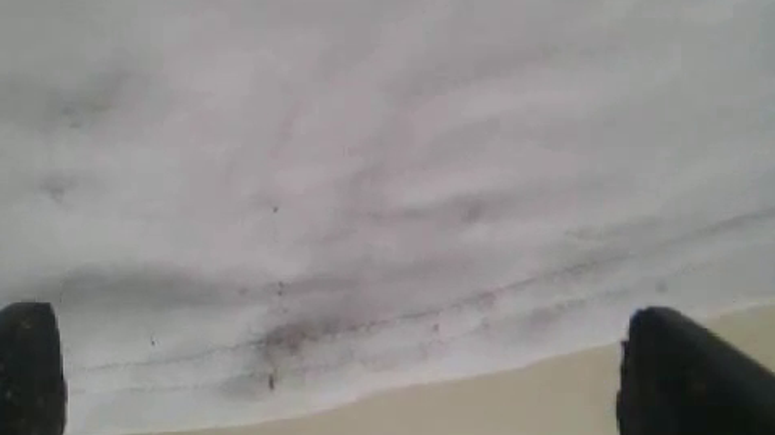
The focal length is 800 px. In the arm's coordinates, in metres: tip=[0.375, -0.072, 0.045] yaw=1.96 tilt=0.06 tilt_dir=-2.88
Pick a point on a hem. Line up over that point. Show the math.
Hem: at (314, 351)
Where the gripper would land: (334, 201)
Gap right in the image ≈ -0.003 m
Gap up in the image ≈ -0.037 m
Image right, in the arm's axes = (cos(yaw), sin(yaw)) = (cos(1.96), sin(1.96)) = (-0.379, 0.925)
Image up, in the arm's axes = (-sin(yaw), cos(yaw)) = (-0.925, -0.379)
Move = gap right · image right + gap up · image up = -0.003 · (-0.379, 0.925) + (-0.037) · (-0.925, -0.379) = (0.035, 0.011) m
New position = tip + move = (0.375, -0.072) + (0.035, 0.011) = (0.410, -0.061) m
Distance to move = √(0.035² + 0.011²) = 0.037 m
Lined up before the move (within 0.02 m)? 0.037 ≥ 0.02, so no
